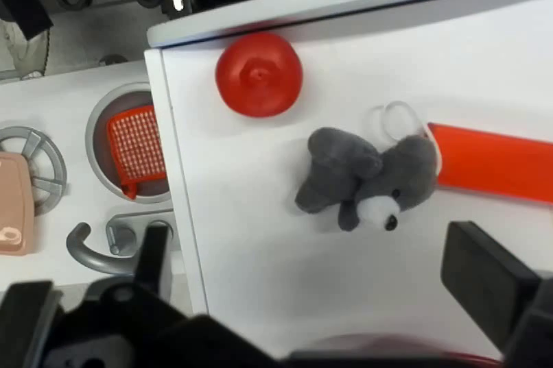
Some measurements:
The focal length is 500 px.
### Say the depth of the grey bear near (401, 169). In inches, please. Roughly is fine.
9 inches

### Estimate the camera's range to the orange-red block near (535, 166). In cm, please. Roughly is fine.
24 centimetres

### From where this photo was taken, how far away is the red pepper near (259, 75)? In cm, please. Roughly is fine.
22 centimetres

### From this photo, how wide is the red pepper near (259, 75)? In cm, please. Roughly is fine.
4 centimetres

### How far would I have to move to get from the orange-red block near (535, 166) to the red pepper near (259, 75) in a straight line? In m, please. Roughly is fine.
0.14 metres

